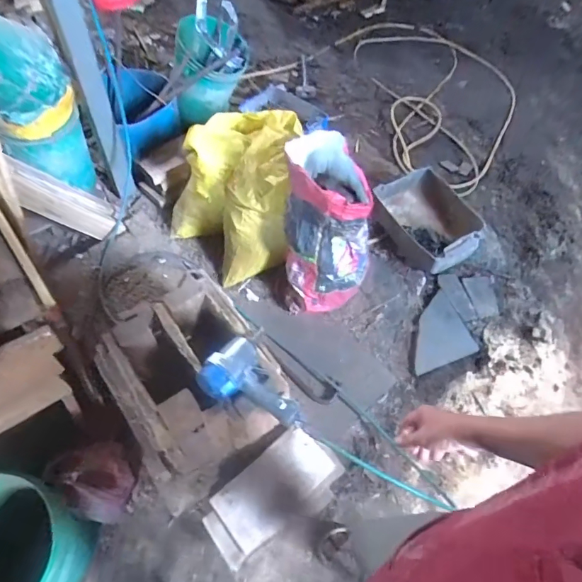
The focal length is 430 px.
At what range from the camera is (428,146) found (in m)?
2.084

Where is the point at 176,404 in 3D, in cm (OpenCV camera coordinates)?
(-24.5, 24.3, 91.0)

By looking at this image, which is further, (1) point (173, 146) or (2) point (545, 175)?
(2) point (545, 175)

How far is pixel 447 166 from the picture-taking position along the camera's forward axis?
6.758 ft

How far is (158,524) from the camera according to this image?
1.183 m

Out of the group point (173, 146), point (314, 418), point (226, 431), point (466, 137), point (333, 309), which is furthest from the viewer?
point (466, 137)

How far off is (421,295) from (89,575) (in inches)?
52.92

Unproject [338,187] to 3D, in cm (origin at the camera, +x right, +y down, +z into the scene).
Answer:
(14.9, -32.2, 132.9)

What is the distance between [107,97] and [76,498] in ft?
4.015

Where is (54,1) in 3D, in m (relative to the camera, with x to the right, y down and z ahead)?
(-0.646, -0.793, 1.163)

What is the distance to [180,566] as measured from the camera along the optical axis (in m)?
1.120

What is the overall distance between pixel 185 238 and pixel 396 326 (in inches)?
33.84

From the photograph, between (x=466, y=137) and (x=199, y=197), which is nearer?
(x=199, y=197)

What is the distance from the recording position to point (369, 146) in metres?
2.028

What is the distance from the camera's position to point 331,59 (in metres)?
2.309

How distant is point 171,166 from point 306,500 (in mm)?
1252

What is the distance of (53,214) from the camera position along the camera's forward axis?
1.346m

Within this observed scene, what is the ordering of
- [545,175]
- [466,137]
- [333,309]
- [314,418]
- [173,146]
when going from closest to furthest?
1. [314,418]
2. [333,309]
3. [173,146]
4. [545,175]
5. [466,137]

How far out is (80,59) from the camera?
131.1cm

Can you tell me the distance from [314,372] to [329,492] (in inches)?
13.97

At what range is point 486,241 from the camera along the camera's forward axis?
1701mm

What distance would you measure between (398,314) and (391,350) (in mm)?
146

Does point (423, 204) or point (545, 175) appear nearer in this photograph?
point (423, 204)
